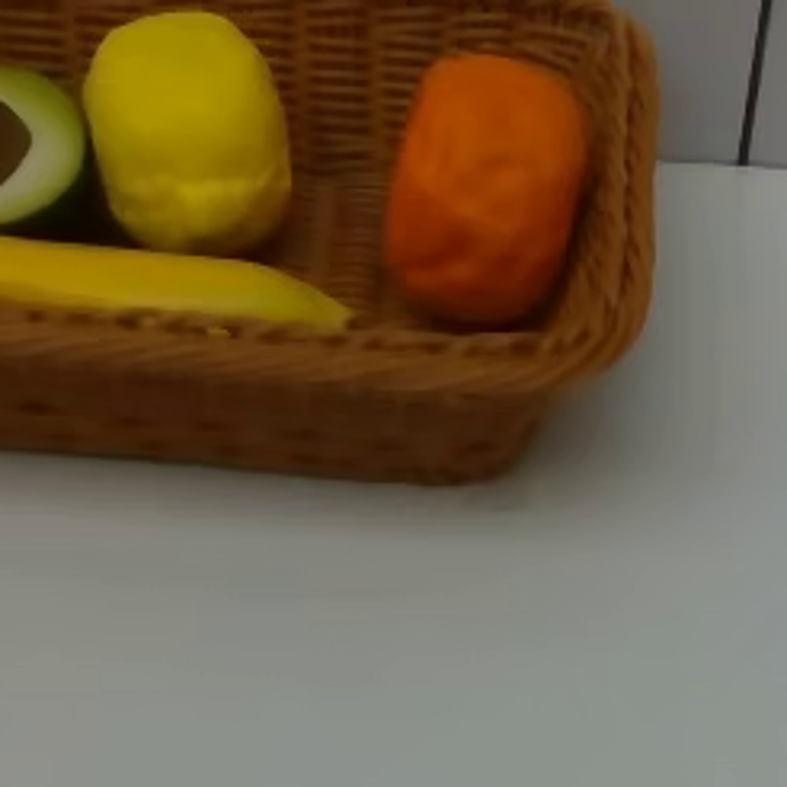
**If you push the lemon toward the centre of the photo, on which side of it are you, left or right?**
Left.

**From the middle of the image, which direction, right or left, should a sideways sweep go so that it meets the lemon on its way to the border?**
Left.

